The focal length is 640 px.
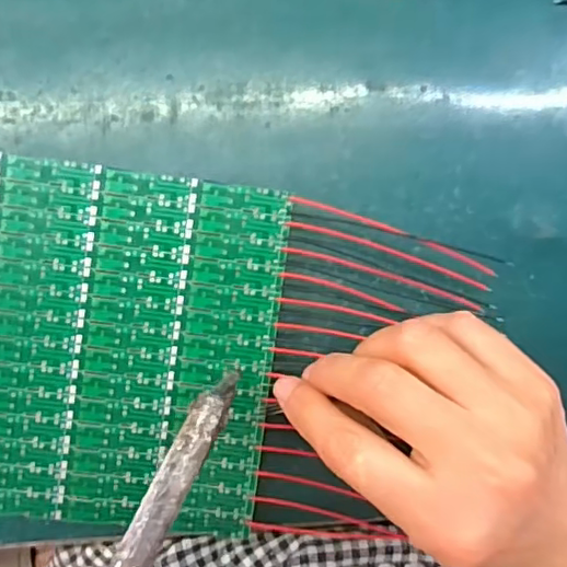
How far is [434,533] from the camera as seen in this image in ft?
0.665

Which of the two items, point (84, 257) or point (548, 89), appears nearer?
point (84, 257)

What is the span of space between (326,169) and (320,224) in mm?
26

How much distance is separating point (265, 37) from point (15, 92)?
0.110 meters

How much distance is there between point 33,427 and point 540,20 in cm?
28.4

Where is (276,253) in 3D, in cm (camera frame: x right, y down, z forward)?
(-0.3, -1.3, 27.2)

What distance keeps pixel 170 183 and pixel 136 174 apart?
0.014 metres

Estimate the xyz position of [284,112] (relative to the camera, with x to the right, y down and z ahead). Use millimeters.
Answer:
(0, -75, 286)

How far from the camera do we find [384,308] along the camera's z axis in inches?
11.40

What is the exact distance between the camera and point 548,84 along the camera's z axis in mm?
295

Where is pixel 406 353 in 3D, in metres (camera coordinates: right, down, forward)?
(0.042, 0.024, 0.217)

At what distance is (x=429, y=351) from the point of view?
0.711 ft

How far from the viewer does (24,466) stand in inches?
10.27

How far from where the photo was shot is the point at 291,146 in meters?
0.286

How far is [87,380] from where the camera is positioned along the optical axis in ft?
0.866

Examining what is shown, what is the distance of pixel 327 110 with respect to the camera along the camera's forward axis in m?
0.287

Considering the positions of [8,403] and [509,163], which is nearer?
[8,403]

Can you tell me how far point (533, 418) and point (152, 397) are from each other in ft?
0.491

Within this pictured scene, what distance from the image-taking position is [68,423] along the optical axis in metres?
0.263

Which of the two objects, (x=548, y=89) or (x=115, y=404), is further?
(x=548, y=89)

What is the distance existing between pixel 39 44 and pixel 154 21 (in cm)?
5.0
